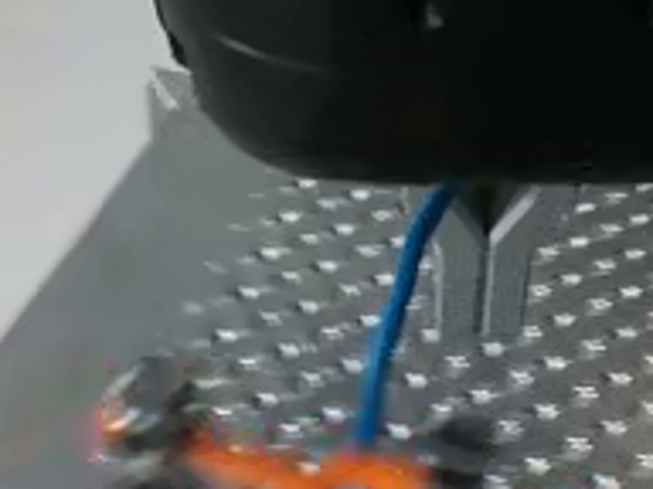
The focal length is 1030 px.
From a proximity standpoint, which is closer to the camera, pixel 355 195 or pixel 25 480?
pixel 25 480

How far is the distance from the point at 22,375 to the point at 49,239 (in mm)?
1085

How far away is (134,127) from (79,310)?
1241 mm

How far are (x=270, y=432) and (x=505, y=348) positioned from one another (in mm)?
81

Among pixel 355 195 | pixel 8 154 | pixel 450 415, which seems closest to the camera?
pixel 450 415

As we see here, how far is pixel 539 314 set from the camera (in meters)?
0.33

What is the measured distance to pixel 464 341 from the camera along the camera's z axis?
321mm

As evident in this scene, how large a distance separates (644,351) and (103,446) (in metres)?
0.17

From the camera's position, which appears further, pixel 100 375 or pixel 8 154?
pixel 8 154

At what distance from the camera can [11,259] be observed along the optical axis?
1.32 meters

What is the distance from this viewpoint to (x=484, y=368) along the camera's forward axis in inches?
12.33

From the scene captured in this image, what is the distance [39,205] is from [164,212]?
1.09 metres

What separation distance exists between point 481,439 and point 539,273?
3.00 inches

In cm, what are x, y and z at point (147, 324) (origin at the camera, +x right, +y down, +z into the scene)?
(-5.4, 2.5, 32.1)

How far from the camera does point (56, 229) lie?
137.0cm

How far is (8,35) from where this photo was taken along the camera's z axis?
1.70 m

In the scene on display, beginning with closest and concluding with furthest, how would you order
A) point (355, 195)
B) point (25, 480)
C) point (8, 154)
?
point (25, 480)
point (355, 195)
point (8, 154)

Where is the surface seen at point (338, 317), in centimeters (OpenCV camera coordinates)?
(0.4, 2.3, 32.6)

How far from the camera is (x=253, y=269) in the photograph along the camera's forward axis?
34.2cm

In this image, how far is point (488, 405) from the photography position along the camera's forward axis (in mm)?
303

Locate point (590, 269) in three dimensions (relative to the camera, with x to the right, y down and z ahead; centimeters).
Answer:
(9.0, 0.9, 34.9)

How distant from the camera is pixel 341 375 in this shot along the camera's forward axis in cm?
30.6
